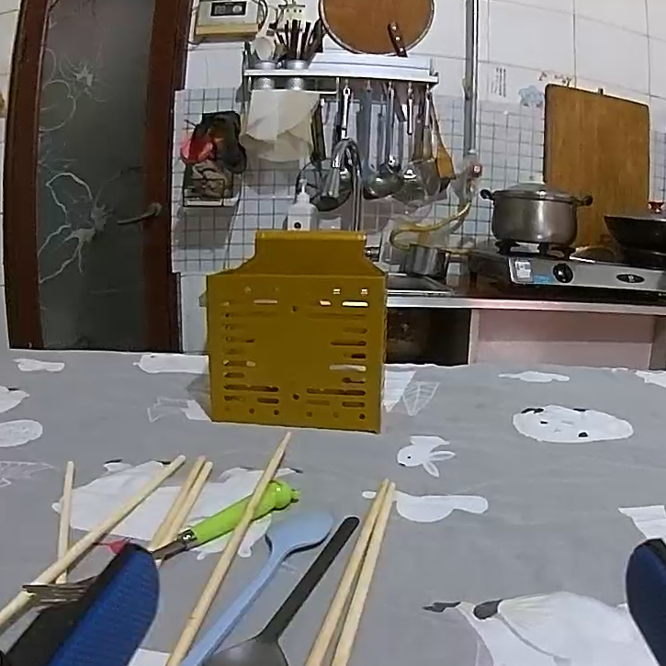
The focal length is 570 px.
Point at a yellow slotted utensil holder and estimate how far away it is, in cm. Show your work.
Location: (297, 355)
Endpoints: (206, 324), (386, 333)
Size in the image = sqrt((386 - 206)**2 + (333 - 324)**2) = 180 px
Physical size ~ 15.3 cm
Depth = focal length * physical size / size in the image = 570 * 15.3 / 180 = 48.5 cm
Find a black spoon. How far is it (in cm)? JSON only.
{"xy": [260, 649], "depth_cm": 21.6}
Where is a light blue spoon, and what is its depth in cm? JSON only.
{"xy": [299, 528], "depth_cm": 31.6}
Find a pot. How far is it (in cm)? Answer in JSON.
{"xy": [536, 217], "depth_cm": 143.8}
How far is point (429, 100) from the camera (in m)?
1.626
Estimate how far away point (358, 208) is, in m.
1.681
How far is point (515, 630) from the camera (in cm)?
23.6
